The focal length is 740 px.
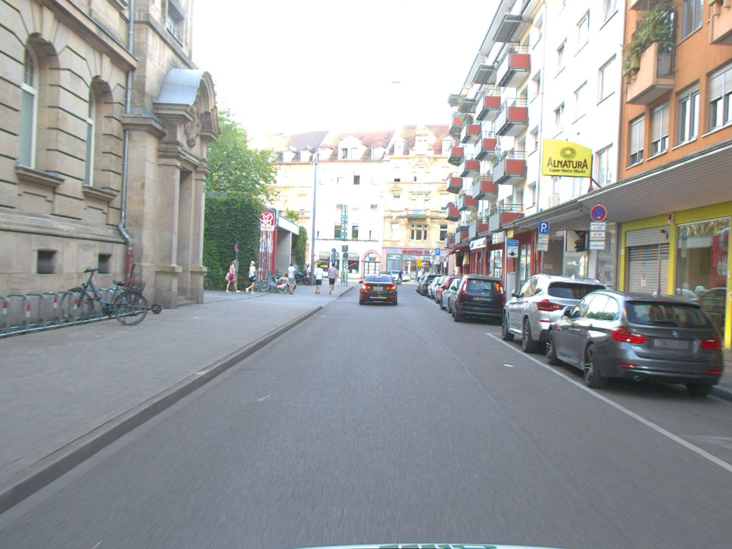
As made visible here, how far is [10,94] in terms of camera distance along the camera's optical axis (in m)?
14.7

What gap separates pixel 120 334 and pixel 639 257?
1687 cm

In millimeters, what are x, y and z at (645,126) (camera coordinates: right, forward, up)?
(8641, 22467, 4375)

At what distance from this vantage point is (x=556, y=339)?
13.5 meters

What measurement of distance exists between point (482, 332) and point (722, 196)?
722 cm

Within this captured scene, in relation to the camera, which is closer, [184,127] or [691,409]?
[691,409]

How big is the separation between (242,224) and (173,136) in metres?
21.2

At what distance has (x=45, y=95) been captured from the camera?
666 inches

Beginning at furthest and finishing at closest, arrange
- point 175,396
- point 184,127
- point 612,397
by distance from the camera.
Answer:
point 184,127 → point 612,397 → point 175,396

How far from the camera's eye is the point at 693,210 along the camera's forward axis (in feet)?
62.2

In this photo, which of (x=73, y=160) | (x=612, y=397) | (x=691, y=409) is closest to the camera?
(x=691, y=409)

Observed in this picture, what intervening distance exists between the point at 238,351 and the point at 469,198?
1933 inches

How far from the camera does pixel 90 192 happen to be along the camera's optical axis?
1853cm

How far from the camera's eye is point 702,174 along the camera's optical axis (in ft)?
52.1

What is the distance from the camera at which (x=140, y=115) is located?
69.5 ft

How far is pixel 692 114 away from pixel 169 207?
49.7ft

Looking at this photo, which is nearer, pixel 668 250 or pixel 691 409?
pixel 691 409

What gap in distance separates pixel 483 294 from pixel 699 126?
8.60 metres

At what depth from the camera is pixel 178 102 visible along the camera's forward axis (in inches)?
890

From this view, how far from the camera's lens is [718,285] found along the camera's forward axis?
19.8m

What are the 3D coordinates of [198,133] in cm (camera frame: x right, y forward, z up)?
(-560, 2500, 449)

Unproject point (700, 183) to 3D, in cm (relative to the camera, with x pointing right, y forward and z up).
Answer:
(751, 1626, 194)

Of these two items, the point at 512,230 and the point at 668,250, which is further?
the point at 512,230
